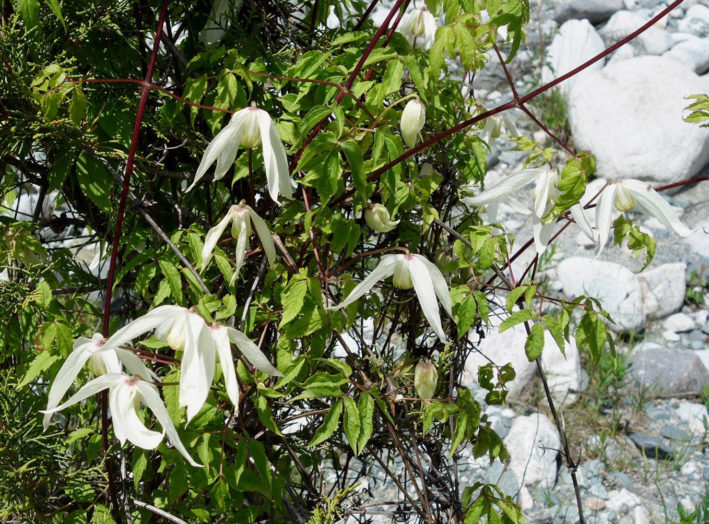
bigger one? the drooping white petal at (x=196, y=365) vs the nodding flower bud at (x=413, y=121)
The drooping white petal is physically larger.
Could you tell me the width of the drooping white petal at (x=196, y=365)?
My estimate is 0.017 m.
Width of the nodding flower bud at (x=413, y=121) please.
Somewhere near 0.013 m.
